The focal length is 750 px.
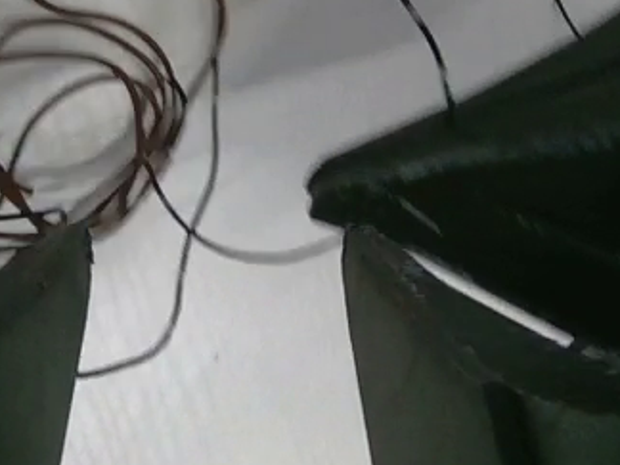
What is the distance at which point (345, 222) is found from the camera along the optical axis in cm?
18.0

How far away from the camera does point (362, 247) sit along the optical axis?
130 millimetres

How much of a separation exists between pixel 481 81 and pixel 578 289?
118 mm

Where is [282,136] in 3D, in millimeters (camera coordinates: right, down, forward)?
(-9, -29, 228)

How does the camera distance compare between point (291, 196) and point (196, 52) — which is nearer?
point (196, 52)

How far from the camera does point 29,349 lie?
3.83 inches

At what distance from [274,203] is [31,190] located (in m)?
0.078

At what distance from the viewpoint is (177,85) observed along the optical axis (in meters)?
0.199

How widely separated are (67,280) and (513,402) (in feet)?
0.252

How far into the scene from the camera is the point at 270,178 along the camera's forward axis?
23.2 cm

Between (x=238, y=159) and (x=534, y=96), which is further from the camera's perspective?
(x=238, y=159)

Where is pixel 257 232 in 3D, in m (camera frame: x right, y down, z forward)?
(-0.017, 0.000, 0.238)

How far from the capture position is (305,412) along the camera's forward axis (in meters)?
0.288

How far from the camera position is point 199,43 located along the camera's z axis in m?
0.197

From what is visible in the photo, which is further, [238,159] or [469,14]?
[469,14]

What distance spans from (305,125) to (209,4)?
52 millimetres

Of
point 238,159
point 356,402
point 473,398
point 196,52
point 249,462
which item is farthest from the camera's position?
point 356,402

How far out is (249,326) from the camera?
9.97 inches

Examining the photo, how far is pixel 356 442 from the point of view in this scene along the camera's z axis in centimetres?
31.4

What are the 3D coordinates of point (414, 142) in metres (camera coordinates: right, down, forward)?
(0.022, -0.020, 0.167)

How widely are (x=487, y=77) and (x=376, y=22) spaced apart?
0.191 ft

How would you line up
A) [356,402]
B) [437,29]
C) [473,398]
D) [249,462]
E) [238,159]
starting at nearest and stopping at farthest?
[473,398] < [238,159] < [437,29] < [249,462] < [356,402]
